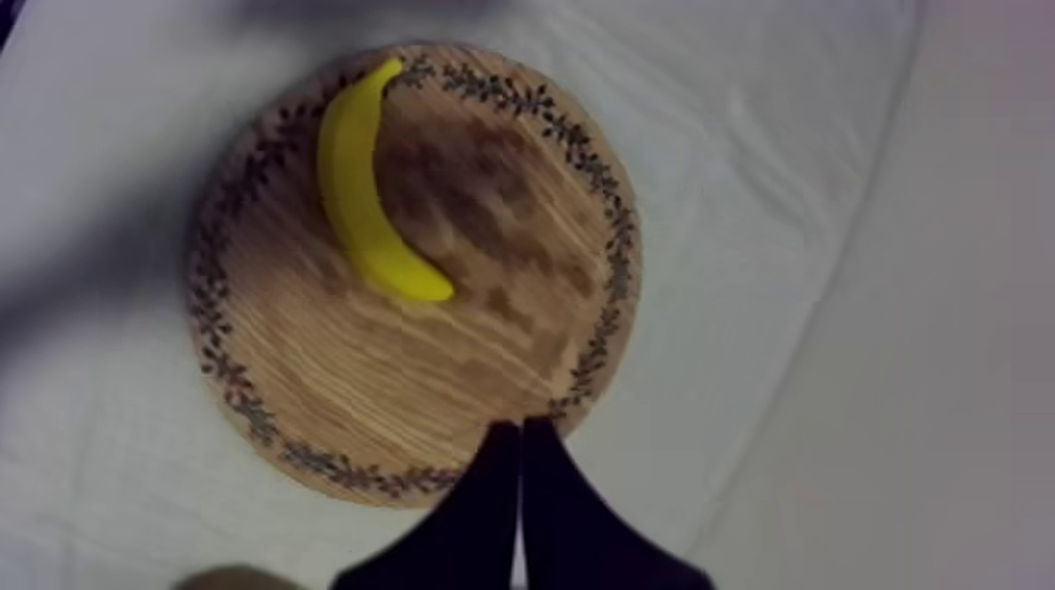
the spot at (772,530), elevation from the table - 6.2 centimetres.
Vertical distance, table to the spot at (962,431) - 17.8 centimetres.
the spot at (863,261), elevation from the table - 2.3 centimetres.
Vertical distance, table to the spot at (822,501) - 9.0 centimetres.
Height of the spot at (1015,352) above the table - 19.5 centimetres.
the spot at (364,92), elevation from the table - 2.7 centimetres.
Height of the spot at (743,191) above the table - 0.0 centimetres.
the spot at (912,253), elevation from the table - 6.8 centimetres.
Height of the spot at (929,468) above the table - 16.5 centimetres.
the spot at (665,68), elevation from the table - 0.0 centimetres.
